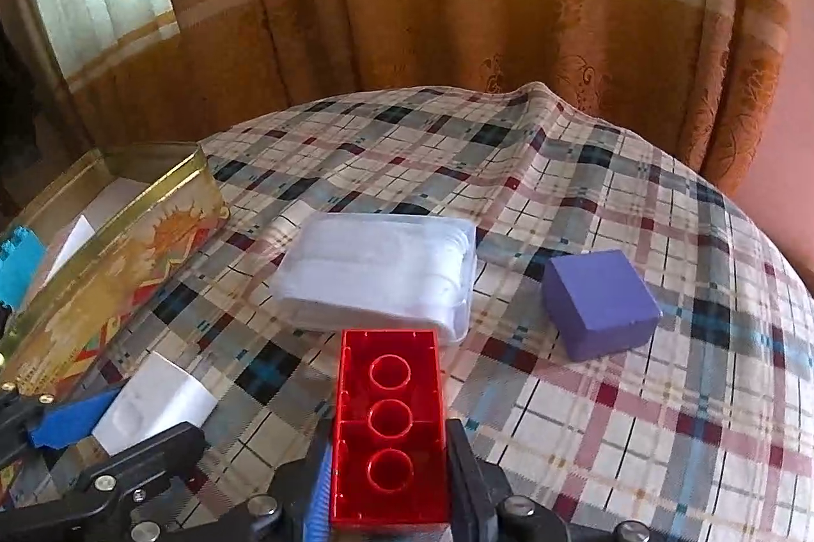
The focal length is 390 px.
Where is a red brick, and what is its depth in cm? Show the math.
Position in the image: (390, 433)
Opposite edges: (332, 430), (445, 430)
Apparent span = 445 - 332 = 113 px
Actual span ≈ 3.2 cm
Distance = focal length · actual span / apparent span = 390 · 3.2 / 113 = 11.0 cm
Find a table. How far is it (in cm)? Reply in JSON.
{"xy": [638, 401], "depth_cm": 12.2}
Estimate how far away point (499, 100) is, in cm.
27.0
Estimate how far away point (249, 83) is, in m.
0.591
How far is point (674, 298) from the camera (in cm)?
14.3
